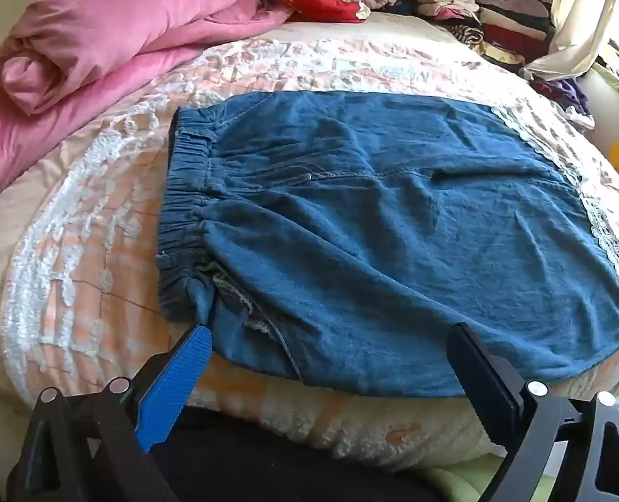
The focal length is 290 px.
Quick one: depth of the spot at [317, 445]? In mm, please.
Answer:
169 millimeters.
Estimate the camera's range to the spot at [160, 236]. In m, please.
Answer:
0.184 meters.
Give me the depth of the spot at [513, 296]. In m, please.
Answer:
0.181 meters.
